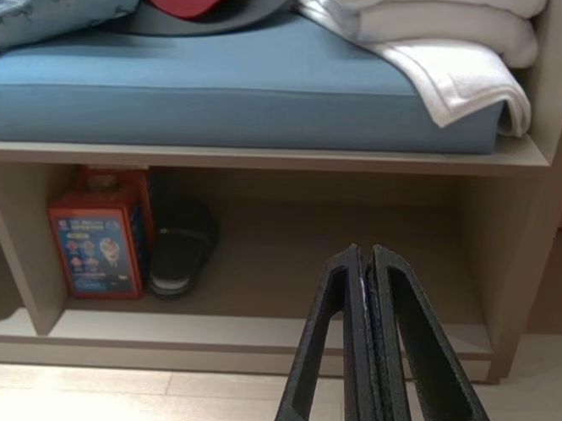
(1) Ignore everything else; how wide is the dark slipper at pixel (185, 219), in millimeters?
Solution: Approximately 108 millimeters.
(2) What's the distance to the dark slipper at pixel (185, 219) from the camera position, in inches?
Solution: It's 44 inches away.
